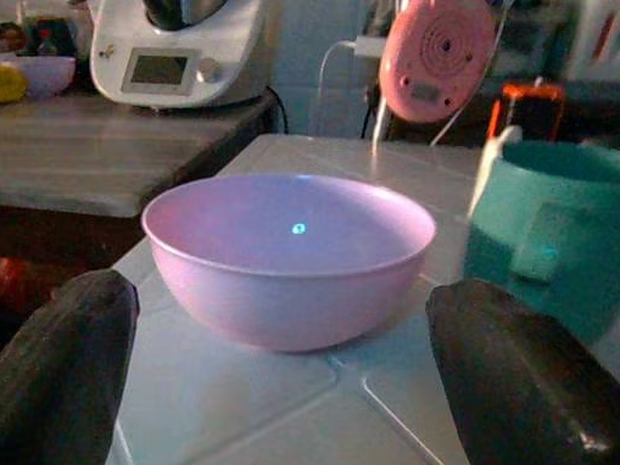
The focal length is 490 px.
The width across the lilac bowl works out to 0.119 m.
Looking through the camera, the white kitchen appliance is about 0.812 m away.
In the real scene, the white kitchen appliance and the lilac bowl are separated by 0.641 m, point to point.
